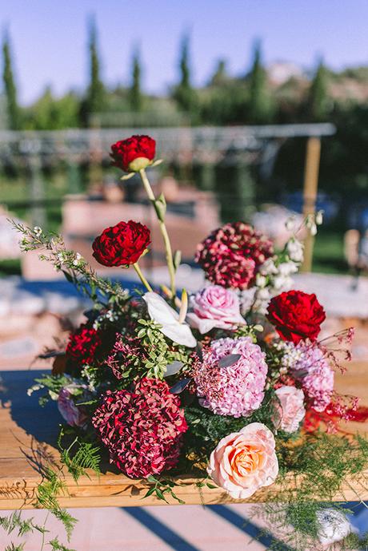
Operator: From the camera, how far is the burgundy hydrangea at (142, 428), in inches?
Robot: 41.3 inches
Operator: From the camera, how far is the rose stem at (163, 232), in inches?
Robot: 48.7 inches
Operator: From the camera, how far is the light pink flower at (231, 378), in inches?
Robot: 41.5 inches
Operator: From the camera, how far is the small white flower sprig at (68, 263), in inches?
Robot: 44.1 inches
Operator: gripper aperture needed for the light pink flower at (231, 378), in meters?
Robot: 0.117 meters
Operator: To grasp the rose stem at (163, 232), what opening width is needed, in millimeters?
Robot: 9 millimeters
